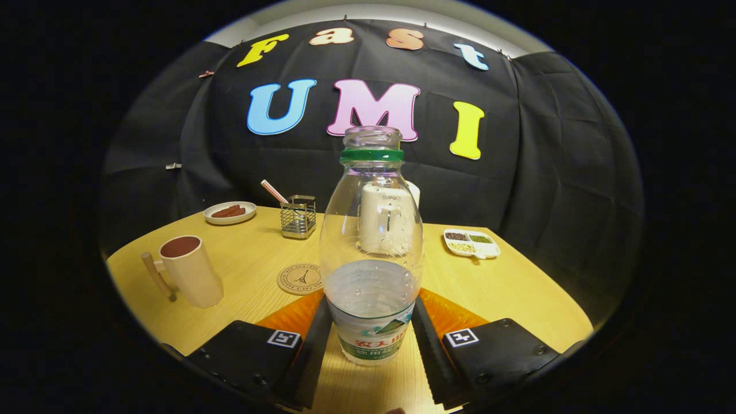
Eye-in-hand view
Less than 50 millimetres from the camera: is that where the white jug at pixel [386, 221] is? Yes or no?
no
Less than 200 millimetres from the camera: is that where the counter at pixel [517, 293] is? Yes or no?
no
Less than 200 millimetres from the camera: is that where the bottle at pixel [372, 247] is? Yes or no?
yes
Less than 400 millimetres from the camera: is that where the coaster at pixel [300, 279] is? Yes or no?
yes
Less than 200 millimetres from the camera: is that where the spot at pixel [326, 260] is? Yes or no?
yes
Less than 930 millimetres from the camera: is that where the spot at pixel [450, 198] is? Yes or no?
yes
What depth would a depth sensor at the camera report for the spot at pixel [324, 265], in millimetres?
103
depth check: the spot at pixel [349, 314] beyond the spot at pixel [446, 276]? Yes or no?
no
